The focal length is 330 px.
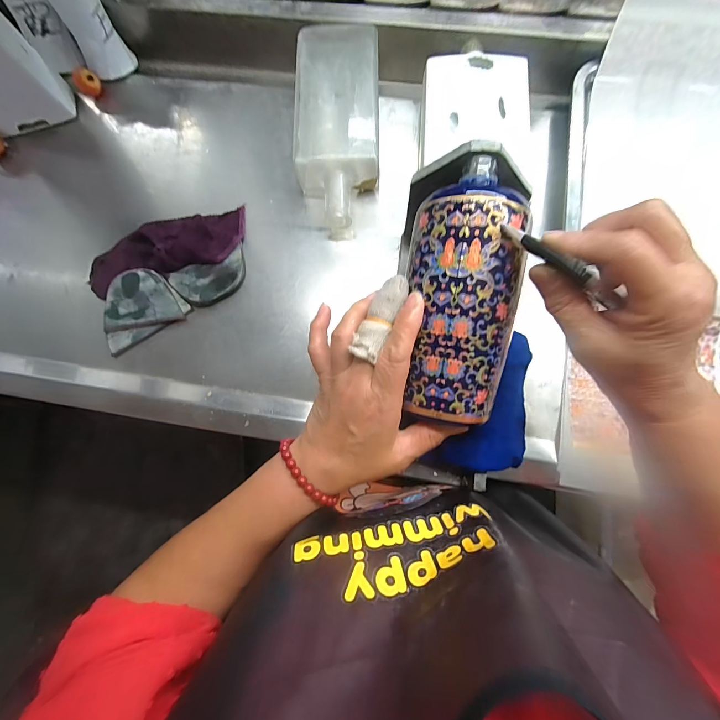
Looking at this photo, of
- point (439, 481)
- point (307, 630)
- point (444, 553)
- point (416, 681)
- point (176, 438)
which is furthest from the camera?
point (176, 438)

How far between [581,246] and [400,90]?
362 mm

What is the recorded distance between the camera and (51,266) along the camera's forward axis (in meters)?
0.441

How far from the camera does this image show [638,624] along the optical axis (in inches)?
7.06

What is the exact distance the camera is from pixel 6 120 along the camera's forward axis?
40.7 centimetres

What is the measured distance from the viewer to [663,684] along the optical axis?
156 millimetres

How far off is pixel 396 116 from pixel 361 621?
1.607 ft

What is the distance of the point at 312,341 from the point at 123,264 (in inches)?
10.74

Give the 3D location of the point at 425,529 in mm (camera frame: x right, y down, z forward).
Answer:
(45, 115, 226)

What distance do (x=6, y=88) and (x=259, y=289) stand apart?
0.374 metres

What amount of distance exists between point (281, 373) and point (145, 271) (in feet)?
0.603

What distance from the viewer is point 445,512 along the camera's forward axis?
23.7 cm

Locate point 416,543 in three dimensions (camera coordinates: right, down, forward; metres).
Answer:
(0.037, 0.120, 0.217)

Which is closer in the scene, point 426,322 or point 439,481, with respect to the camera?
point 426,322

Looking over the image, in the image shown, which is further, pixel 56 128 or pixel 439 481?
pixel 56 128

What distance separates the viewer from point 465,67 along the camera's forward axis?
350 millimetres

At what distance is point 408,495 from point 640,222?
0.241 meters

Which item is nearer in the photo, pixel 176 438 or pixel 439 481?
pixel 439 481

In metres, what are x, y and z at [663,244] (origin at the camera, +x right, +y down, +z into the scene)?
(0.152, -0.058, 0.166)

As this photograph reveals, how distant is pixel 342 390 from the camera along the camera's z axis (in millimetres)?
240

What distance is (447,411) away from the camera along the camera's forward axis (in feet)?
0.756

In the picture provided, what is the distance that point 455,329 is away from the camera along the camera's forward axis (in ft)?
0.725

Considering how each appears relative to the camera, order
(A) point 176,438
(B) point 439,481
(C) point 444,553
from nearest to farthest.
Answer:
(C) point 444,553, (B) point 439,481, (A) point 176,438
